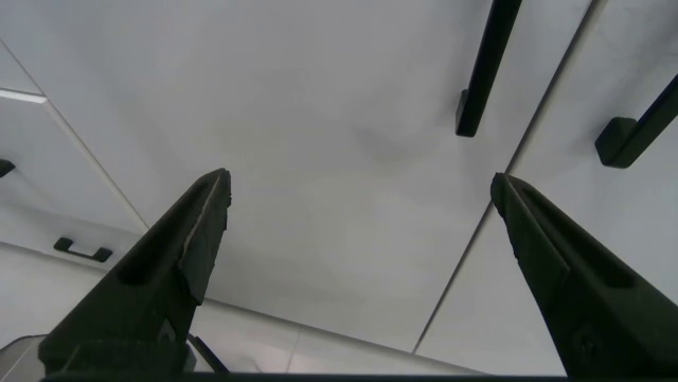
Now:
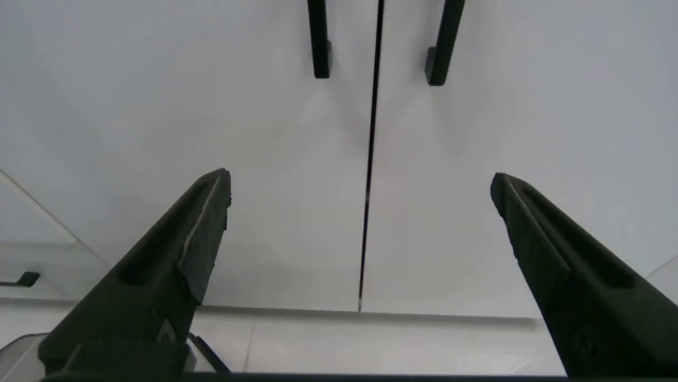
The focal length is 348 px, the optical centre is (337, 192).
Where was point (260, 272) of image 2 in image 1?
[321, 294]
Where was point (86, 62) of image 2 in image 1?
[210, 76]
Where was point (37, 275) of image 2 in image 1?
[110, 252]
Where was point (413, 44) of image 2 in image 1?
[588, 109]
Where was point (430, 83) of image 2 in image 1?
[603, 160]
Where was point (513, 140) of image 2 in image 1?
[672, 229]
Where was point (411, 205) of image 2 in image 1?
[513, 268]
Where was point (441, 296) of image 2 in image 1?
[509, 358]
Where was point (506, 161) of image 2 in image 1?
[653, 249]
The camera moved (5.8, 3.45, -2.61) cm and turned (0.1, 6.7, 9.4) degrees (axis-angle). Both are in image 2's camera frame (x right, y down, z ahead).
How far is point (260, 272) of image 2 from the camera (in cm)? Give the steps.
Match in image 1: (321, 294)
Lens distortion: small
Corrected for the turn = (321, 294) rotated by (-0.1, -6.7, -9.4) degrees = (297, 300)
Shift in x = 297 - 260 = 37 px
Pixels from centre = 297 - 337 = -40 px
Depth = (focal length * move right - pixels from centre * move ahead) / shift = (348 * 5.8 - (-40) * (-2.61)) / 37 = (2018.4 - 104.4) / 37 = 1914 / 37 = 51.7 cm
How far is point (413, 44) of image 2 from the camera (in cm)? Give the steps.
Match in image 1: (588, 109)
Lens distortion: small
Corrected for the turn = (588, 109) rotated by (-0.1, -6.7, -9.4) degrees = (516, 81)
Shift in x = 516 - 413 = 103 px
Pixels from centre = 516 - 337 = 179 px
Depth = (focal length * move right - pixels from centre * move ahead) / shift = (348 * 5.8 - 179 * (-2.61)) / 103 = (2018.4 - (-467.19)) / 103 = 2485.59 / 103 = 24.1 cm
